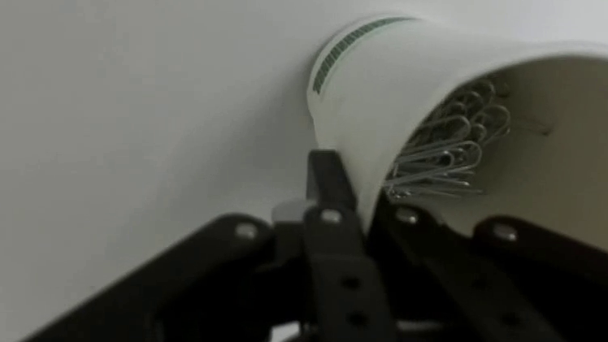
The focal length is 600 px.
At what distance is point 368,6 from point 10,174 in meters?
0.157

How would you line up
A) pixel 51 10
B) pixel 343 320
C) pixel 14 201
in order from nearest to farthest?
pixel 343 320 → pixel 51 10 → pixel 14 201

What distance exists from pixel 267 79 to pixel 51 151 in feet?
0.300

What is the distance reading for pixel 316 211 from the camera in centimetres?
13.2

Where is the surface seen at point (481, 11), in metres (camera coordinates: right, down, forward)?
(0.064, -0.059, 0.226)

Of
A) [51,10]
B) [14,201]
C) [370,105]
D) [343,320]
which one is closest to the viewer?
[343,320]

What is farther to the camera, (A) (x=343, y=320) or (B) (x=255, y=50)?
(B) (x=255, y=50)

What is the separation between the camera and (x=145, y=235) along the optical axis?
25.2cm

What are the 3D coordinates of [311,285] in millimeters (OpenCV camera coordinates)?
(1, 19, 101)

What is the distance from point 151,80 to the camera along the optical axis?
0.222 metres

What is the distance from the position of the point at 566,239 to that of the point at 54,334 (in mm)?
99

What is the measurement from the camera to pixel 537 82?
20.2cm

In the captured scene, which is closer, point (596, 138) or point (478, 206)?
point (596, 138)

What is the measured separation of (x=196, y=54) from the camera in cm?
22.0

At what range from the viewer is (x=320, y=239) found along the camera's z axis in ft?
0.400

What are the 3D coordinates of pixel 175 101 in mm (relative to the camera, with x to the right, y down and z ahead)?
(-50, -27, 227)

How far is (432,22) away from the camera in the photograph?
220 millimetres

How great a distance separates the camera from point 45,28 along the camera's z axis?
0.682 ft

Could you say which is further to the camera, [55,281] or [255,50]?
[55,281]

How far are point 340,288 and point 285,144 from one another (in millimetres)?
145

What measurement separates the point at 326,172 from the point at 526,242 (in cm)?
5.0

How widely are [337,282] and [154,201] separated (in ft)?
0.522

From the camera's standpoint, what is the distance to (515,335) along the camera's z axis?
0.092m
